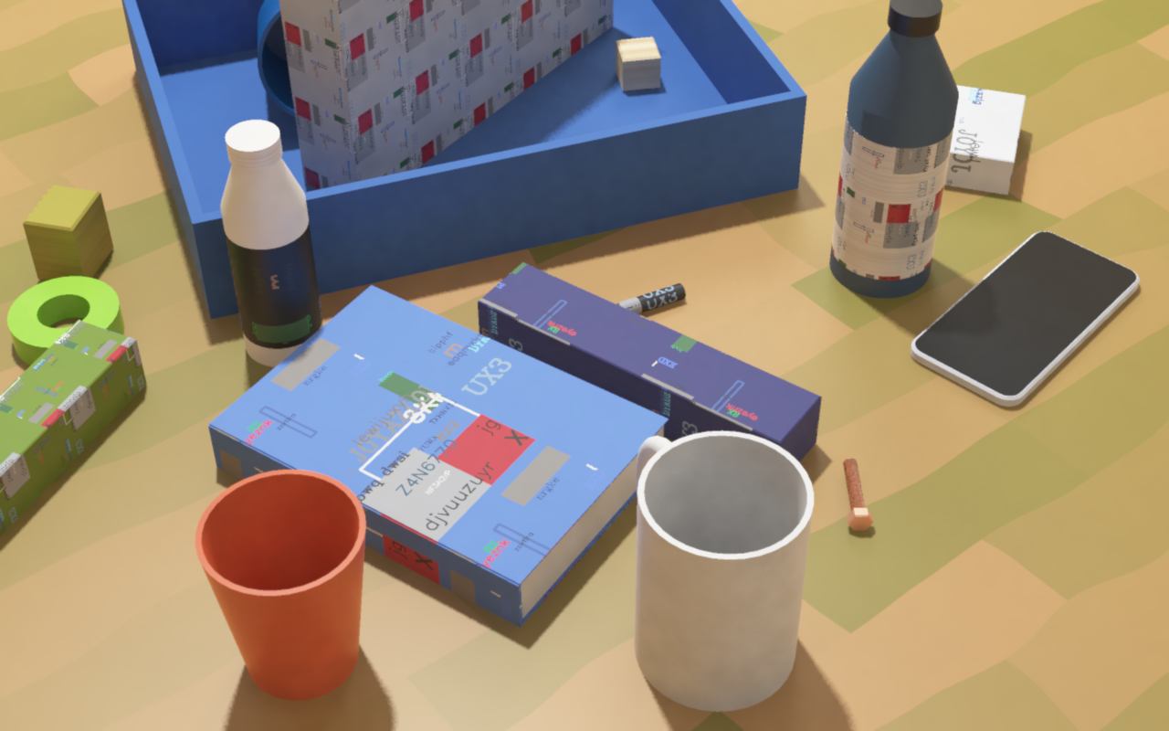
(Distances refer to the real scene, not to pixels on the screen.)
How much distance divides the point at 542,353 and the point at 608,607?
7.16 inches

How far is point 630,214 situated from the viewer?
1.16 metres

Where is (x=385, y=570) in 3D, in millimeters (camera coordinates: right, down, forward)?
(-106, 110, 948)

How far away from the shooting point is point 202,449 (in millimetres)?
1016

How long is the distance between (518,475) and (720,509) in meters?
0.12

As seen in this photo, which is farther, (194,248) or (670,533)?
(194,248)

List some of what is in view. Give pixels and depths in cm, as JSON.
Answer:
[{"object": "book", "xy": [447, 448], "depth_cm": 96.8}, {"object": "box", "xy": [646, 362], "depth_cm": 101.3}]

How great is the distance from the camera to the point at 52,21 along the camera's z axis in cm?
135.9

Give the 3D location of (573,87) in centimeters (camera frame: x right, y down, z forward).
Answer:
(-0.8, -20.2, 128.3)

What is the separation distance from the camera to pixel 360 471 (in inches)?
37.63

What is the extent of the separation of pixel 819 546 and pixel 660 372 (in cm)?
13.5

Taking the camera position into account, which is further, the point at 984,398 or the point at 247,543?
the point at 984,398

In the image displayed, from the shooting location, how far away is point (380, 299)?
41.80 inches

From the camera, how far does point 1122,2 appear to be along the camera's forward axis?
4.502 feet

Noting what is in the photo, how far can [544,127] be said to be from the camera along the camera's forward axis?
1.25 m

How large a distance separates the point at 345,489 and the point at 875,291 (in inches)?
15.84

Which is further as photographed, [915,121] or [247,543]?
[915,121]

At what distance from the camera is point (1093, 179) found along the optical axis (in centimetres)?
120.3
